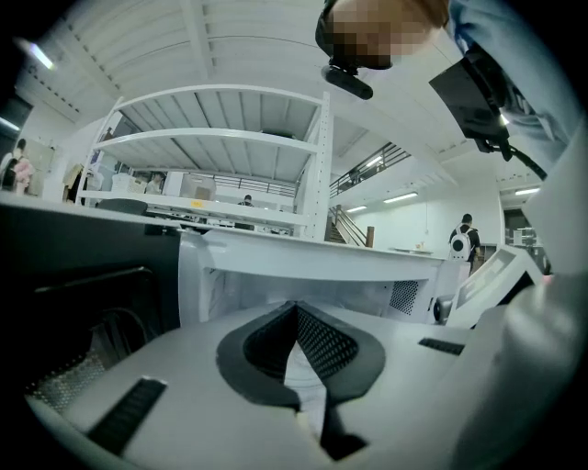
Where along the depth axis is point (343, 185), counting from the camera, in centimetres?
559.3 centimetres
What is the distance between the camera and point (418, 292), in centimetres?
16.1 centimetres
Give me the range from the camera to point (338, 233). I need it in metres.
4.962 metres
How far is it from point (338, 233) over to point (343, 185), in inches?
86.9 inches
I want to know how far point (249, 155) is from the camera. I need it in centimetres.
85.7 centimetres
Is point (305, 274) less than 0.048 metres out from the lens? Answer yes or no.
no
